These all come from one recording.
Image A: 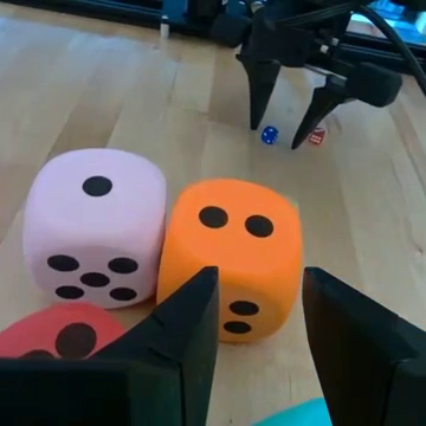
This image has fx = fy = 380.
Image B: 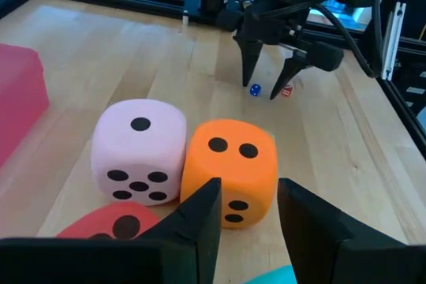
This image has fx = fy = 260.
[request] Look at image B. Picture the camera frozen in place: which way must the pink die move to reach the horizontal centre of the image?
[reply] Right
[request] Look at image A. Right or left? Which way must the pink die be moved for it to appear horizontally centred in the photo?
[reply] Right
